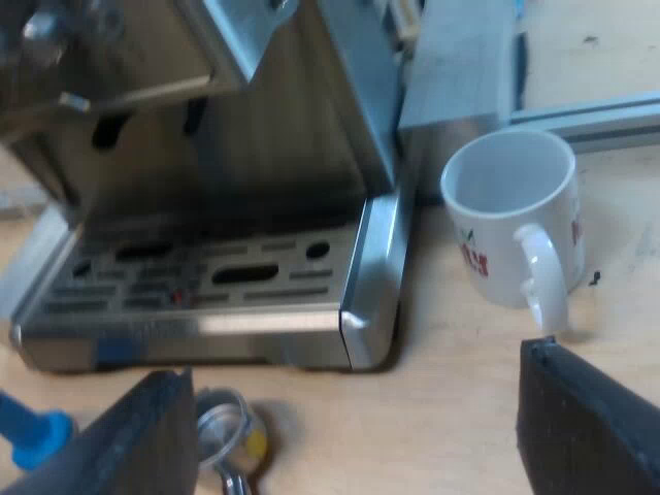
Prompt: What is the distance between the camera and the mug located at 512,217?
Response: 14.5 inches

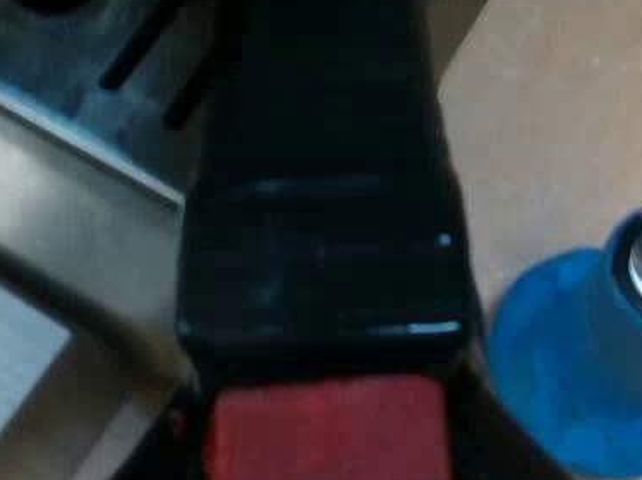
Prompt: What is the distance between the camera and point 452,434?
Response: 3.9 inches

